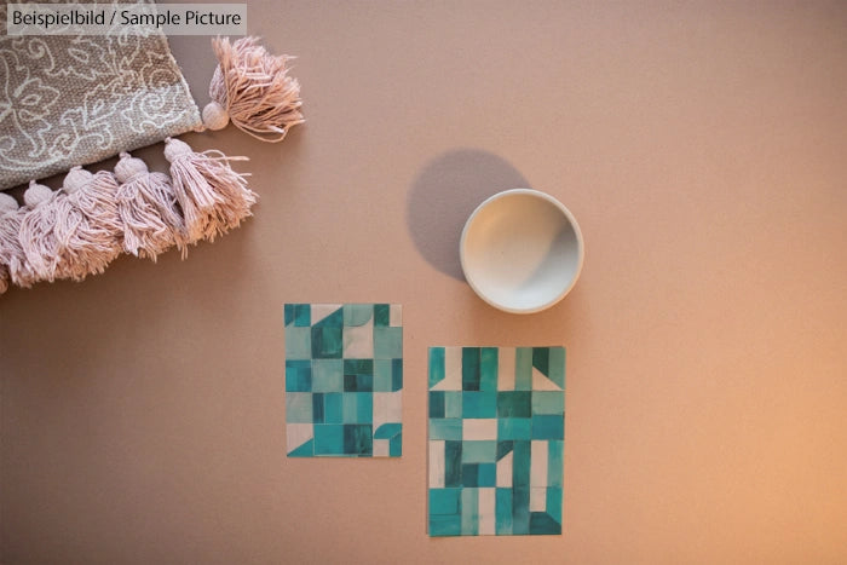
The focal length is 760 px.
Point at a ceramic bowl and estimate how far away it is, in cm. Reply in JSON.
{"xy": [522, 251], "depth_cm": 70.5}
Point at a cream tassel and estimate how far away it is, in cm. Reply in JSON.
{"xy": [92, 225], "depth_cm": 66.8}
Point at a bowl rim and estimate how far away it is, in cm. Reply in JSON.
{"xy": [569, 220], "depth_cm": 67.7}
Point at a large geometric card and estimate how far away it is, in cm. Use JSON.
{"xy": [495, 439], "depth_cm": 73.3}
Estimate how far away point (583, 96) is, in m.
0.701
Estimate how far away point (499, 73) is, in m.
0.699
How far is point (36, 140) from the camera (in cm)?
68.2
